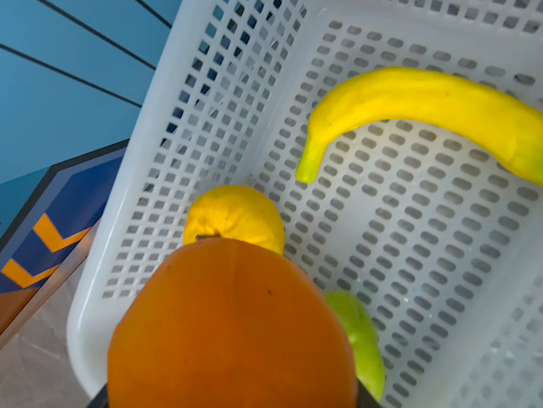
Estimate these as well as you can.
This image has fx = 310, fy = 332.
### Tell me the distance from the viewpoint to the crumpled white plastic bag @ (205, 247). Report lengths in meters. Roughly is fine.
I don't see a crumpled white plastic bag.

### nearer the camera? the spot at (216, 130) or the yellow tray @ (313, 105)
This photo doesn't show any yellow tray.

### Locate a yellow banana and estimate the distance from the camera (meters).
(449, 112), 0.19 m

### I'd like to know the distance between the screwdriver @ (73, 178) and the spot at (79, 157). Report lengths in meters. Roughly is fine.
No screwdriver in view, so I can't say.

